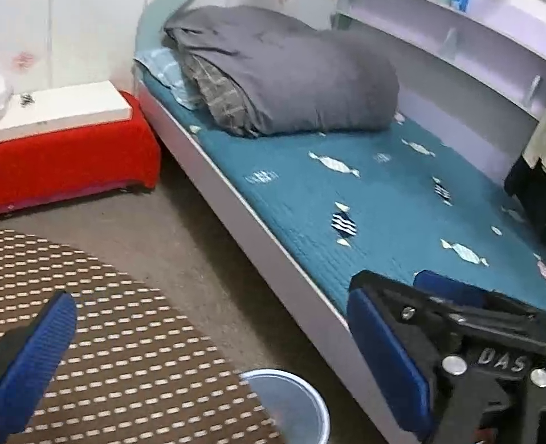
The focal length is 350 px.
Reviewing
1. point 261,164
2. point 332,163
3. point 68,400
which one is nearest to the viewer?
point 68,400

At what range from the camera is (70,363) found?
0.214m

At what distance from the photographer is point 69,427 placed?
18.0 centimetres

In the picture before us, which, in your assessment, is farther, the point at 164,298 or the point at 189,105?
the point at 189,105

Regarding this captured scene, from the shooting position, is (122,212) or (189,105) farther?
(122,212)

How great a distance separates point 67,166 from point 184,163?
1.437ft

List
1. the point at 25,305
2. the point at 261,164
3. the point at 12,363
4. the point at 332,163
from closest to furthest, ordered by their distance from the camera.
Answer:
the point at 12,363, the point at 25,305, the point at 261,164, the point at 332,163

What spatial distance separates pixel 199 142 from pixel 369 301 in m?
1.022

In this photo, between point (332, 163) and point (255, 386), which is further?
point (332, 163)

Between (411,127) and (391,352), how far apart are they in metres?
1.718

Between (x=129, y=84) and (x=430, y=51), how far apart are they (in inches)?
55.42

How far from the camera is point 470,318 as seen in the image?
124mm

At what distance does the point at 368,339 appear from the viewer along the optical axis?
9.7 centimetres

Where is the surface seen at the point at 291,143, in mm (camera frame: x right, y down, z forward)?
(66, -259, 1150)

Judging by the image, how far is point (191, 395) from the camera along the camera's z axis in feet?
0.754

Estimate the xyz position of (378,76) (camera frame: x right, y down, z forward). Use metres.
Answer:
(0.445, -0.567, 1.279)

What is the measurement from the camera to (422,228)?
0.978m

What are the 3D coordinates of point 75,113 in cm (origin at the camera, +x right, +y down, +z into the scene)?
(-68.5, -37.8, 104.2)

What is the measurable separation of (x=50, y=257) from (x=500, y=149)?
168.2 cm

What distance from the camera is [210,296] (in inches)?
44.88

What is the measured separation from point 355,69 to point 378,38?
0.657 meters

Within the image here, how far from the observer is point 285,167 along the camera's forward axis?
1.032 m

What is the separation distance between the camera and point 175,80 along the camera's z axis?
4.013ft
